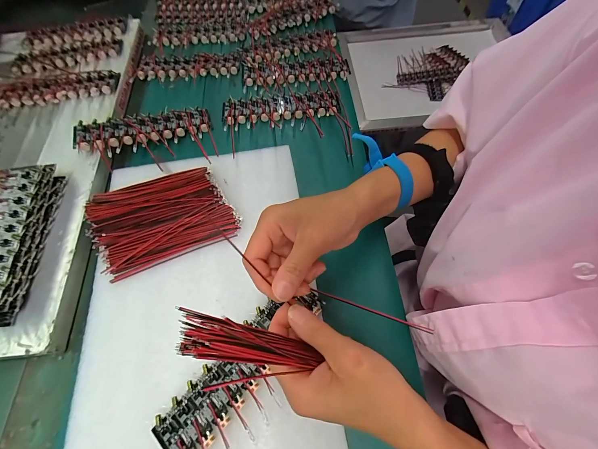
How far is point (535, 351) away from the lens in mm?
159

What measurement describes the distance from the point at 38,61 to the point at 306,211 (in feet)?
1.725

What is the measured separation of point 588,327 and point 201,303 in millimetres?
276

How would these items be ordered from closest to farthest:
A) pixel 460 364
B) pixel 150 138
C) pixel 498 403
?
pixel 498 403 → pixel 460 364 → pixel 150 138

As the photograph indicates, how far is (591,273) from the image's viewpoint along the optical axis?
0.514 ft

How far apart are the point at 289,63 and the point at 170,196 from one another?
285mm

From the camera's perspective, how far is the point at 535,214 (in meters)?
0.173

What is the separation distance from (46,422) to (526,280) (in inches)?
15.46

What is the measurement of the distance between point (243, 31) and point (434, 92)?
21.80 inches

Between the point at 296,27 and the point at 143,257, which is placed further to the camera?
the point at 296,27

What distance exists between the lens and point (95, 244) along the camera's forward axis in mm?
277

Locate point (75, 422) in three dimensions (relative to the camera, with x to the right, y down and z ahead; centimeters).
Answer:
(-18.0, 15.9, 21.8)

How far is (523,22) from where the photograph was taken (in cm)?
150.5

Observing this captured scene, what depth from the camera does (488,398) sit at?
0.178m

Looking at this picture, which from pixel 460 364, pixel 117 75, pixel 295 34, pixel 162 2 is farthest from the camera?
pixel 162 2

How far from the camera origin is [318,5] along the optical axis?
493 millimetres

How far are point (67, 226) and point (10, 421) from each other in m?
0.175

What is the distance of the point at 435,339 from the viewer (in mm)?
210

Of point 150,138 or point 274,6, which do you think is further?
point 274,6

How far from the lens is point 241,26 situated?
474 millimetres

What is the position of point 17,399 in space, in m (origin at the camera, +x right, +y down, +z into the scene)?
(-0.246, 0.153, 0.237)

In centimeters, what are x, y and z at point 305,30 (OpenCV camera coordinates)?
(1.1, -33.0, 46.0)

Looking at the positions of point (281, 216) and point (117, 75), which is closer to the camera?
point (281, 216)
